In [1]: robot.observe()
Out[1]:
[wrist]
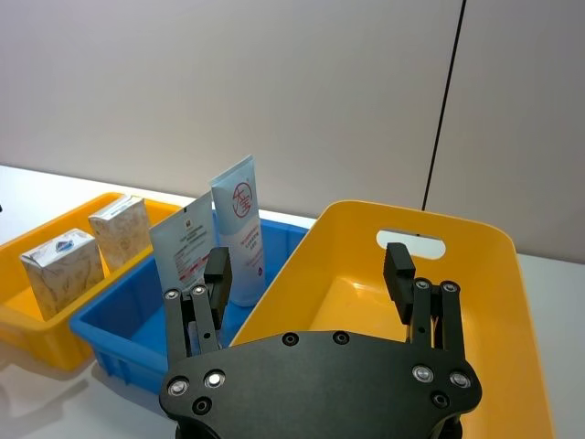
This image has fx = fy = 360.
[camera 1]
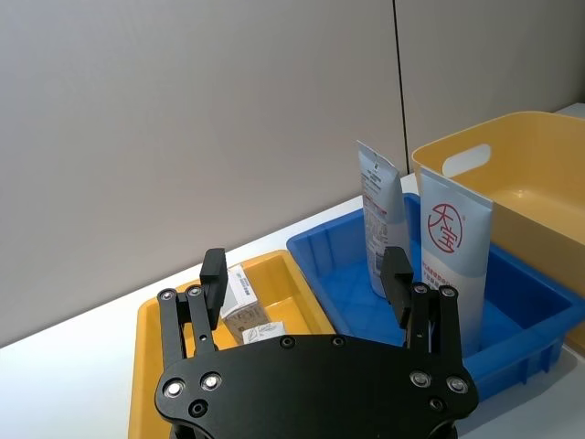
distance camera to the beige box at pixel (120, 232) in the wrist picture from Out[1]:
43.5 cm
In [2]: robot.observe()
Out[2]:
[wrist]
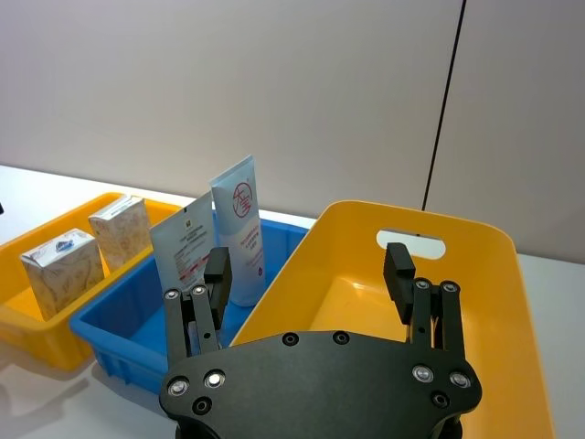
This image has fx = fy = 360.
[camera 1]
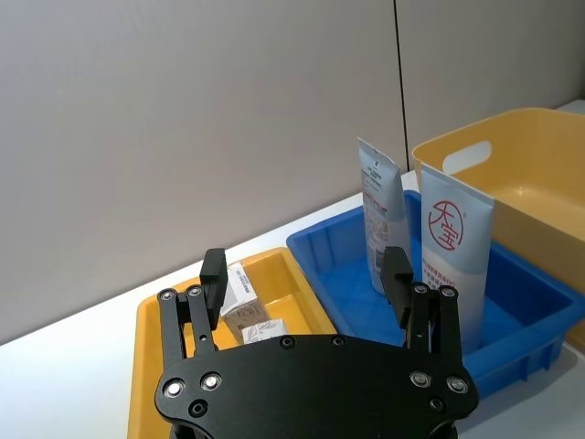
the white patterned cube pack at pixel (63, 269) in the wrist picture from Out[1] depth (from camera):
35.3 cm
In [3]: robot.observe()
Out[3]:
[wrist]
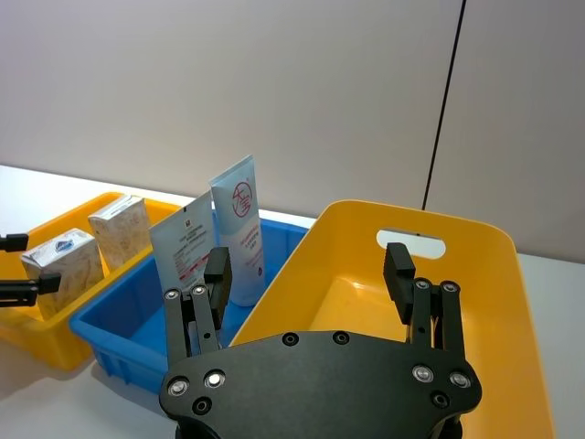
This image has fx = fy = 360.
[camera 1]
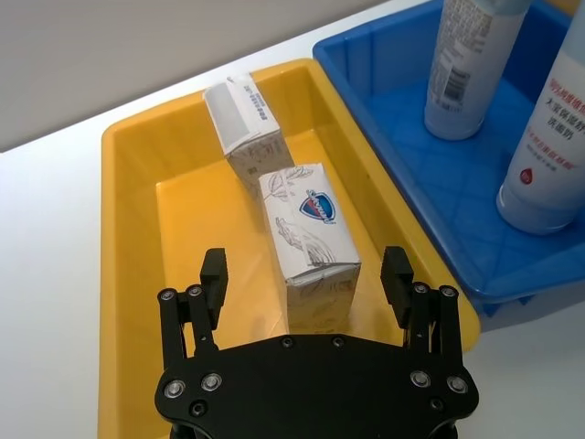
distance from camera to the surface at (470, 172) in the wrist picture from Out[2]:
51.0 cm
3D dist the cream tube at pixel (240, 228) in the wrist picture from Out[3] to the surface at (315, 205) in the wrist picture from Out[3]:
25.8 cm
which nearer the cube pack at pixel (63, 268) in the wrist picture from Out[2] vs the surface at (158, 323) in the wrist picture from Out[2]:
The cube pack at pixel (63, 268) in the wrist picture from Out[2]
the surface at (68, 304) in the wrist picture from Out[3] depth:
37.3 cm
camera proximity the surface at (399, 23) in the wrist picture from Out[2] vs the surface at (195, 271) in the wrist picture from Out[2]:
The surface at (195, 271) in the wrist picture from Out[2]
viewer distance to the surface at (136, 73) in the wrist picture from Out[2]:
58.1 cm
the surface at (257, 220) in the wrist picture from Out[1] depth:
40.8 cm
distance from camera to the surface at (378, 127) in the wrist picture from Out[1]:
51.5 cm
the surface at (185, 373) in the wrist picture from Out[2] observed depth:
11.4 cm
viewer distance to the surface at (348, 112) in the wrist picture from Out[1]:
51.7 cm
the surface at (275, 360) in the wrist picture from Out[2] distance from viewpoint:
11.5 cm
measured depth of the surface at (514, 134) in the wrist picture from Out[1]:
45.2 cm
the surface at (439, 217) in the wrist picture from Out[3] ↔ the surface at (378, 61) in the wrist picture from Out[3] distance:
22.2 cm
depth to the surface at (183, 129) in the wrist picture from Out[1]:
61.7 cm
